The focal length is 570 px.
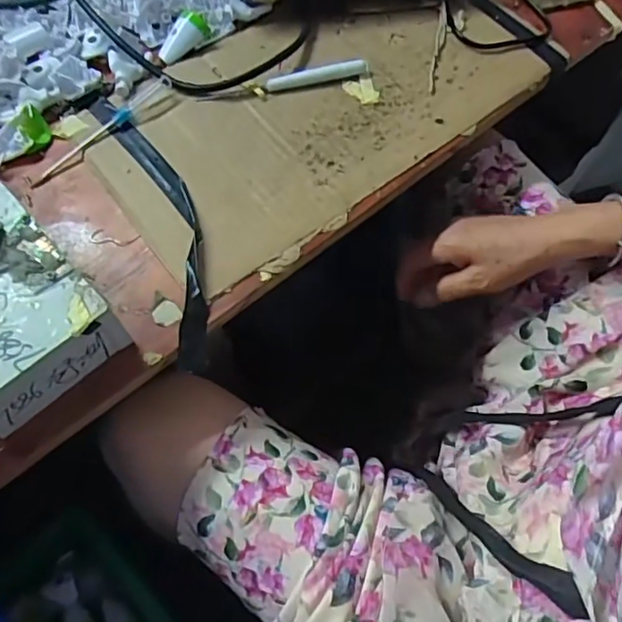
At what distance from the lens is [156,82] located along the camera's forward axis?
43.0cm

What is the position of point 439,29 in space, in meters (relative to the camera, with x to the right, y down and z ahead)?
(0.108, -0.237, 0.477)

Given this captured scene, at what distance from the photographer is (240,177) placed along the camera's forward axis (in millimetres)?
413

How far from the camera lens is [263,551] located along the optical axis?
0.361 metres

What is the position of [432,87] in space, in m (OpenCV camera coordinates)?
(0.098, -0.179, 0.454)

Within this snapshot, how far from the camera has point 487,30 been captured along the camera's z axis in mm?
478

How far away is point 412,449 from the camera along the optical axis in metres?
0.565

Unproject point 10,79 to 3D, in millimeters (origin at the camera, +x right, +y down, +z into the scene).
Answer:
(-224, -173, 423)

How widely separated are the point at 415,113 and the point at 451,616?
0.352 m

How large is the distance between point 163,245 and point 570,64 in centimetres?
37.2

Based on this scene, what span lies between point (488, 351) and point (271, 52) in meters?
0.319

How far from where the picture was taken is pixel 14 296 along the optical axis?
318mm

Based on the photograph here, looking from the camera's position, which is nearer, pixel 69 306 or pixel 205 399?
pixel 69 306

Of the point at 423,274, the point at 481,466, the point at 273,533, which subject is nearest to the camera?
the point at 273,533

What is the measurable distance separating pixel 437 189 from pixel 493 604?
0.336 m

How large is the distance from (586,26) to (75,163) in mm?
439

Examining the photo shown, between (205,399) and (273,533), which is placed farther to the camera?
(205,399)

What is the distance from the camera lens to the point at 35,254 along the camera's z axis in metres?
0.326

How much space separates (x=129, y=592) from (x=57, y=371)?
0.276 meters

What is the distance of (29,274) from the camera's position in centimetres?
32.2

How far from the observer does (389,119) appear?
0.438 m

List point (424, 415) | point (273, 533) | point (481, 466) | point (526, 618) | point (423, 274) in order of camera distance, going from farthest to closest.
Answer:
point (424, 415) > point (423, 274) > point (481, 466) > point (273, 533) > point (526, 618)

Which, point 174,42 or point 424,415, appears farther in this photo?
point 424,415
